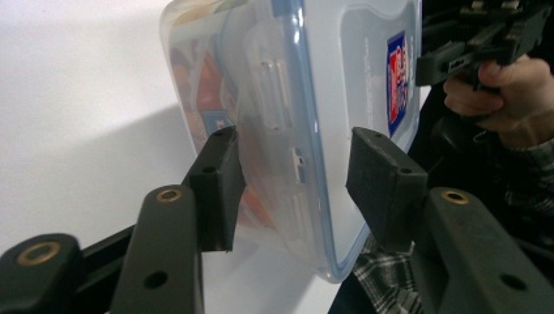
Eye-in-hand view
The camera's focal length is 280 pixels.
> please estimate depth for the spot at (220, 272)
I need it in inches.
6 in
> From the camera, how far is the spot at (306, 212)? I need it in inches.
4 in
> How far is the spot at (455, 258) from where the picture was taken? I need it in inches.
2 in
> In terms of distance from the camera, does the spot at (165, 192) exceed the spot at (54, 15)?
no
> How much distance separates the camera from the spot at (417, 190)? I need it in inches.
3 in
